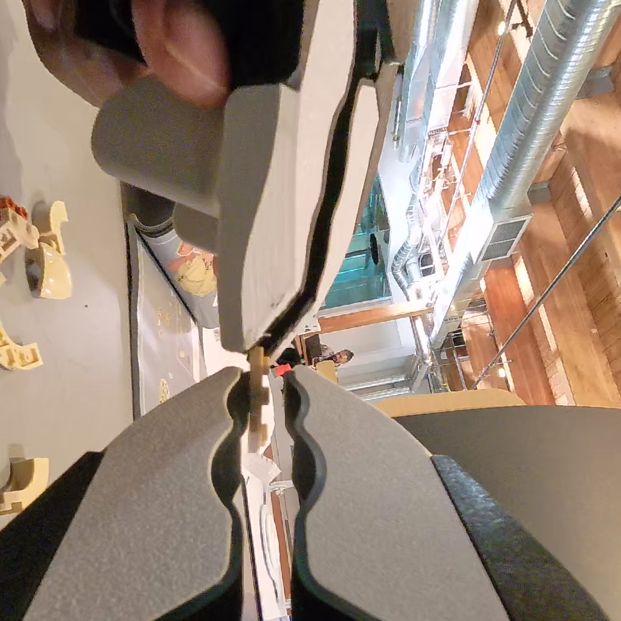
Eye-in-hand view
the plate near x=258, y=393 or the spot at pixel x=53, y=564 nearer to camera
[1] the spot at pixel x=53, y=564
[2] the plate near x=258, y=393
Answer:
[1] the spot at pixel x=53, y=564
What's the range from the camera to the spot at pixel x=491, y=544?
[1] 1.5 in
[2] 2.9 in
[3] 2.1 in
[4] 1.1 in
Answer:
[2] 2.9 in
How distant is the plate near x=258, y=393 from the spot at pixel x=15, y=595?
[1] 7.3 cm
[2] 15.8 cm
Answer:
[1] 7.3 cm
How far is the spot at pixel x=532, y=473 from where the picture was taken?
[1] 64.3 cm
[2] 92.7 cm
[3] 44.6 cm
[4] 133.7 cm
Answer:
[1] 64.3 cm
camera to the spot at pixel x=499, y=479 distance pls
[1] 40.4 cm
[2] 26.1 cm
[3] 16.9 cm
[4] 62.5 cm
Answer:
[4] 62.5 cm
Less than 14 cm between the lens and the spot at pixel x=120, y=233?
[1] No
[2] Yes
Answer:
[1] No
